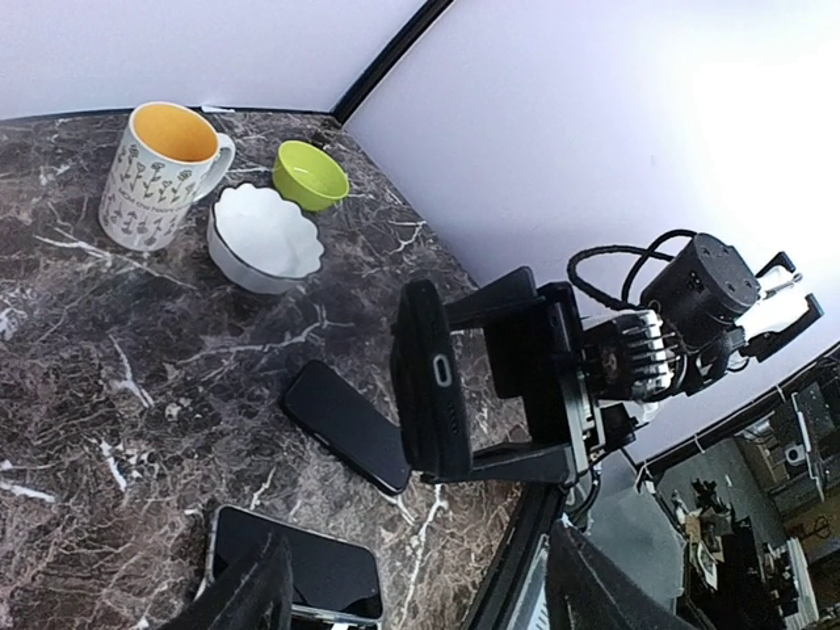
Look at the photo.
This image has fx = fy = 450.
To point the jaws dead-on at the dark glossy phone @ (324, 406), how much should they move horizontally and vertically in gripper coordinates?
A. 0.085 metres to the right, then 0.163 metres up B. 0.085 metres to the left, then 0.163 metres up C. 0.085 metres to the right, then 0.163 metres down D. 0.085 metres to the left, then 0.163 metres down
D. 0.085 metres to the left, then 0.163 metres down
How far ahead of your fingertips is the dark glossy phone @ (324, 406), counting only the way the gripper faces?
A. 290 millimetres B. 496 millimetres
A. 290 millimetres
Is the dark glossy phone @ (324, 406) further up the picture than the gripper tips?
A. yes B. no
A. yes
